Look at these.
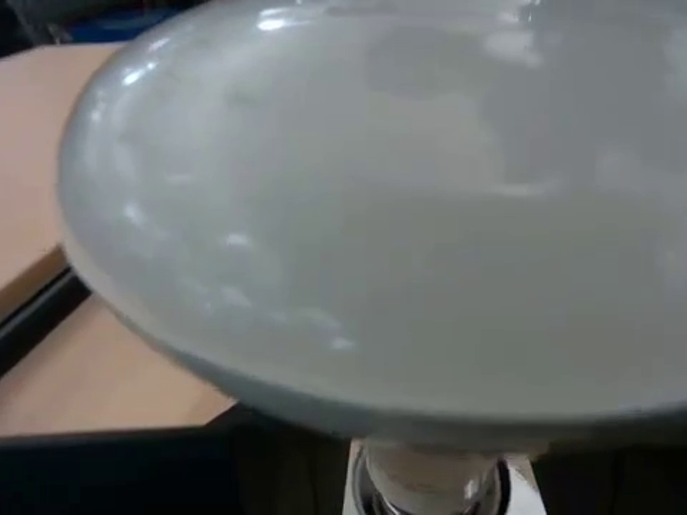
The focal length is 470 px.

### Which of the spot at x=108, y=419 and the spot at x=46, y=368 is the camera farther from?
spot at x=46, y=368

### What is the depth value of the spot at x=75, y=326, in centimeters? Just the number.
30.2

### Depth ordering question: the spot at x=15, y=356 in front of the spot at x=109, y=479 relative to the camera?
No

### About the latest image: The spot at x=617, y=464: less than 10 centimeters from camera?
Yes

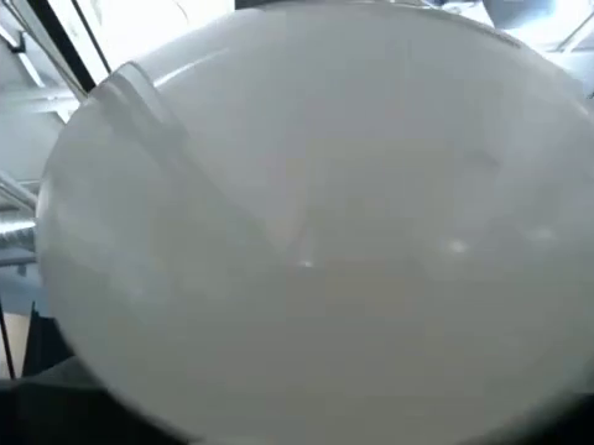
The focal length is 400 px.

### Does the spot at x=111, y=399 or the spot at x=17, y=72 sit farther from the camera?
spot at x=17, y=72

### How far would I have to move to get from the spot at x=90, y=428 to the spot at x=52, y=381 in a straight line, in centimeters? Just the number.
0.9

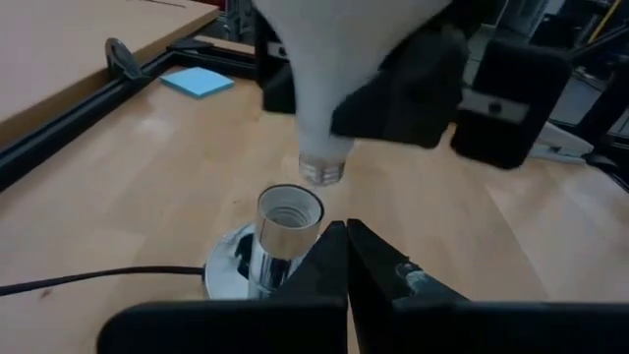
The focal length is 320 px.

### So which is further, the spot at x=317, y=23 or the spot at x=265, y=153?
spot at x=265, y=153

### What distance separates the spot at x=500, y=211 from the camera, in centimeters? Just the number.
36.3

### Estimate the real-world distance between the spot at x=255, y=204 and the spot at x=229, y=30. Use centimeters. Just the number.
313.2

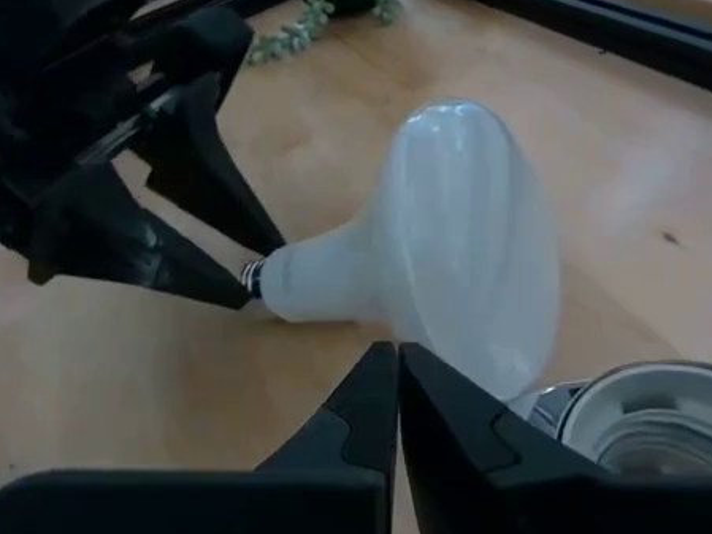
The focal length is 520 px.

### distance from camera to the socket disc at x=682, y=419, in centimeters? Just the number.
10.0

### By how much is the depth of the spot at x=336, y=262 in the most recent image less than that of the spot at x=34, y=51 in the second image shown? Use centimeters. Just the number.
210.7

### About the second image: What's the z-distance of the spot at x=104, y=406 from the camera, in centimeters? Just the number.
5.2

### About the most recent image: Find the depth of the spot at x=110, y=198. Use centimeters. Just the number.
18.3

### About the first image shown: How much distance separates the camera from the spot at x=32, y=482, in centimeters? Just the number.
3.9

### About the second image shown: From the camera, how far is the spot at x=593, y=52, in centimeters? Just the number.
310.3

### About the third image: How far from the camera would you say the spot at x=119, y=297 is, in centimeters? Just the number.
20.6

